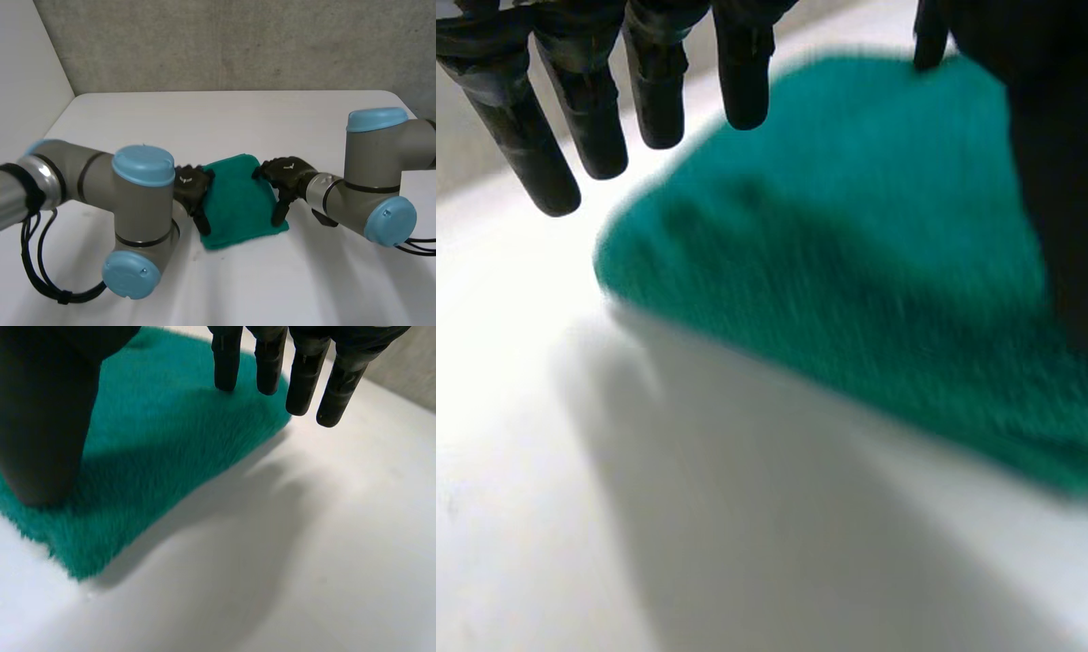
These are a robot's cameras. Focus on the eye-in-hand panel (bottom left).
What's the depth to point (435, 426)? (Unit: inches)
It's about 17 in away.
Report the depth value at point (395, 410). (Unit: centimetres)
Roughly 43 cm.
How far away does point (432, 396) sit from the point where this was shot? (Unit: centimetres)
I'd say 49 cm.
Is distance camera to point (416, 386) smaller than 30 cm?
No
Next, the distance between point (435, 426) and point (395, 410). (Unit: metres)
Roughly 0.06 m in a straight line.
